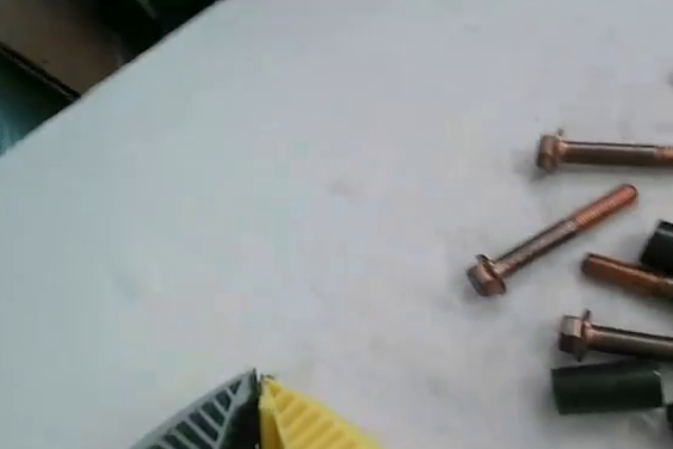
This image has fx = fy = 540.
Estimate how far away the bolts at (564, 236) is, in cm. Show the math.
Physical size ≈ 7.0 cm
Edges: (472, 283), (631, 204)
Size in pixels = √((631 − 472)² + (283 − 204)²) = 178 px
Distance = focal length × physical size ÷ size in pixels = 540 × 7.0 ÷ 178 = 21.2 cm
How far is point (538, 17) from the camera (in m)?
0.277
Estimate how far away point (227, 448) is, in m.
0.100
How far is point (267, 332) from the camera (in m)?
0.278
